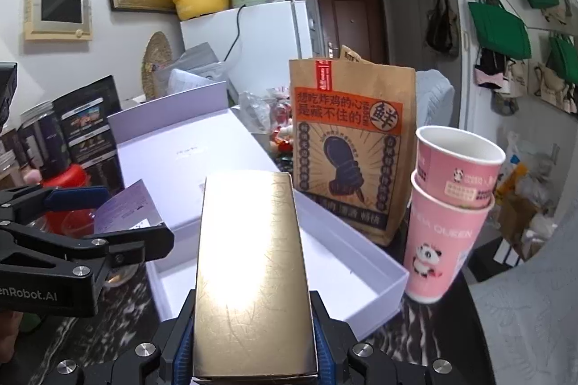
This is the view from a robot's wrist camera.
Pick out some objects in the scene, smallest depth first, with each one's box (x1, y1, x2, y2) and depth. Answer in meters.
- pink paper cup: [416, 126, 505, 209]; 0.160 m
- pink paper cup: [404, 170, 494, 304]; 0.198 m
- brown paper bag: [290, 53, 416, 246]; 0.307 m
- gray fabric chair: [416, 70, 455, 127]; 0.418 m
- white refrigerator: [181, 0, 313, 96]; 0.855 m

